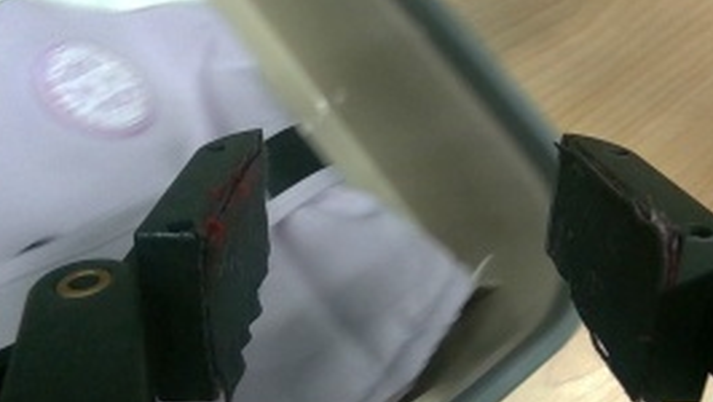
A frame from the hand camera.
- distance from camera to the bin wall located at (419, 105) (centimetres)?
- Approximately 18.3 cm.
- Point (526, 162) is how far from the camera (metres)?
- Approximately 0.156 m.
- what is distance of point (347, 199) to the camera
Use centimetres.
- Approximately 16.1 cm.
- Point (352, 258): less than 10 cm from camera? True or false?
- False.
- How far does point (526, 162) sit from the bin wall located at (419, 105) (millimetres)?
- Approximately 42 mm.
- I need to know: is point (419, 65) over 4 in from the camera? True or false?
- True.
